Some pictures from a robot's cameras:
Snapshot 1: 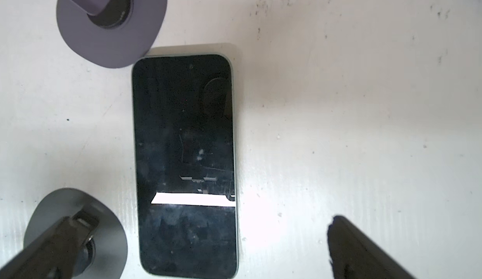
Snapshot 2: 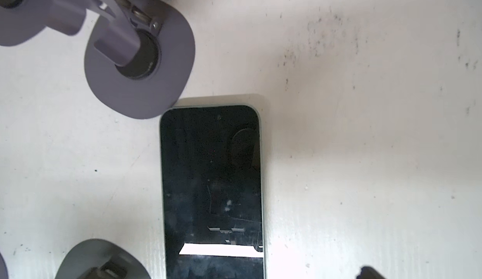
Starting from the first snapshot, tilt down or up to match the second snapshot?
up
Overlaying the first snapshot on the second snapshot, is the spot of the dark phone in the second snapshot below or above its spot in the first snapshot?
below
